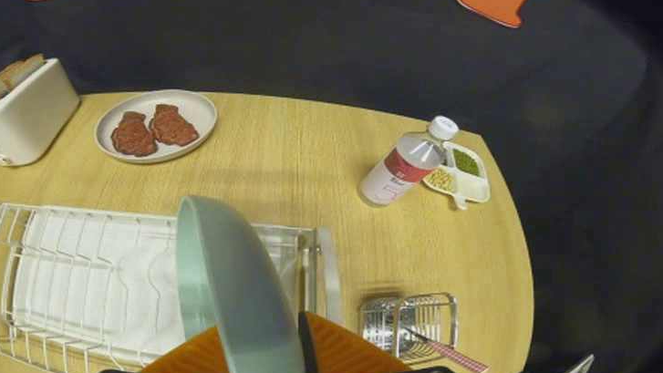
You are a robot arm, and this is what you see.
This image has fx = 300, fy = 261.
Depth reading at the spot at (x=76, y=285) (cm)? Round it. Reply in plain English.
Estimated at 24 cm.
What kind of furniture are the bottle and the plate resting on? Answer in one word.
Table
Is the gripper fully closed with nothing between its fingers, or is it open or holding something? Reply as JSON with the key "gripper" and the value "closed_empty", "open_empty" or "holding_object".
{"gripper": "holding_object"}
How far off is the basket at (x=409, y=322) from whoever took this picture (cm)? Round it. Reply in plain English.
Estimated at 32 cm.
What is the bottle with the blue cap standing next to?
The bottle's cap is white, not blue; it's beside the divided dish.
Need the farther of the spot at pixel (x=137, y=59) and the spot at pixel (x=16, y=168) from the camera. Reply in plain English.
The spot at pixel (x=137, y=59) sits farther back.
